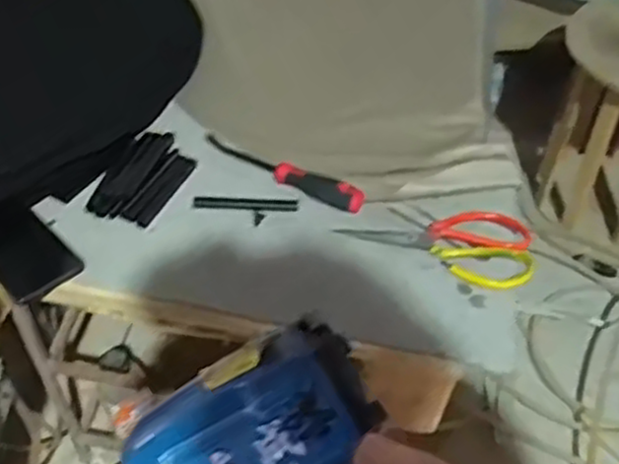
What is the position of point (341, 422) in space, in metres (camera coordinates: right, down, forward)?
(0.012, 0.069, 0.275)

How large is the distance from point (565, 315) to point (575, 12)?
1.811 ft

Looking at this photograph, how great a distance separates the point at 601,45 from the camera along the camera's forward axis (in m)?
1.218

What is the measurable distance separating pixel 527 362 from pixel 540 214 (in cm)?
34.8

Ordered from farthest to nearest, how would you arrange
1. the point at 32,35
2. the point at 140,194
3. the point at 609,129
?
1. the point at 609,129
2. the point at 32,35
3. the point at 140,194

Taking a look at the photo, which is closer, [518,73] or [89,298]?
[89,298]

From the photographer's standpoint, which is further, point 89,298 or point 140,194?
point 140,194

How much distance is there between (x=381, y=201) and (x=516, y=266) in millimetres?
160

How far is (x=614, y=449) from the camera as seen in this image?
3.777ft

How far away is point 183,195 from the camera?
2.697 ft

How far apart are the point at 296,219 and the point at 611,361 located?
2.365 ft

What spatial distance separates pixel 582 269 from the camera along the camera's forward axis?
1.371 metres

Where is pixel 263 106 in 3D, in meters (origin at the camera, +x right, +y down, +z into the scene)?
(-0.065, -0.176, 1.056)

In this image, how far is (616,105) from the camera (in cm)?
125.1

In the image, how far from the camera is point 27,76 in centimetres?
113.7

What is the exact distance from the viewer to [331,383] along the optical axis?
0.894 ft

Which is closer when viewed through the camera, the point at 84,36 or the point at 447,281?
the point at 447,281

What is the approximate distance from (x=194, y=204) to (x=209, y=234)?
0.046m

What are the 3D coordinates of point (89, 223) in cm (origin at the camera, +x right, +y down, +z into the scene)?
(-23.4, -0.9, 78.5)

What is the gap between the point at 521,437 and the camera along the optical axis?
1.164 m

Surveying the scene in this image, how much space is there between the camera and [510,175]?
0.875 m

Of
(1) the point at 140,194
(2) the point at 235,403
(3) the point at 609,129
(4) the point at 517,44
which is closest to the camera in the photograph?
(2) the point at 235,403

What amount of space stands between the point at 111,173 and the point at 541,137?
1130 millimetres
